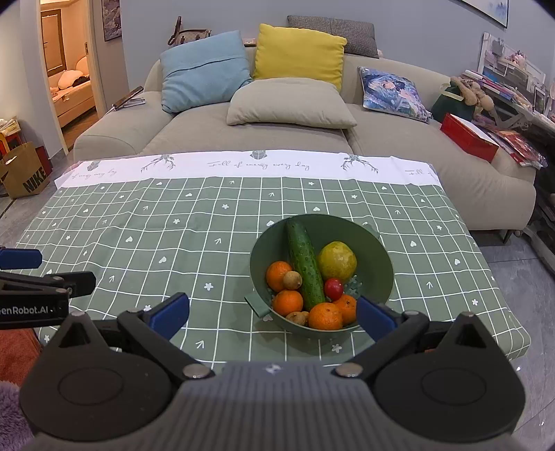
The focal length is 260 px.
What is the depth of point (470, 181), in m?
0.77
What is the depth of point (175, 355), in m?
0.06
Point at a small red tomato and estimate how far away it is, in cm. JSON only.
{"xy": [332, 287], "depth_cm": 35.0}
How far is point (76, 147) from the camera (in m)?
0.76
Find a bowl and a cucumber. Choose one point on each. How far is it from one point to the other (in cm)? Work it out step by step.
Bowl: pixel (374, 268), depth: about 37.2 cm
Cucumber: pixel (301, 251), depth: about 36.9 cm
Gap across the image: about 11.7 cm
Depth gap = 37.2 - 36.9 = 0.3 cm
Total distance = sqrt(gap across the image^2 + depth gap^2) = sqrt(11.7^2 + 0.3^2) = 11.7 cm
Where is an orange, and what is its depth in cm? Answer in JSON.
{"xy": [324, 317], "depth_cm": 30.7}
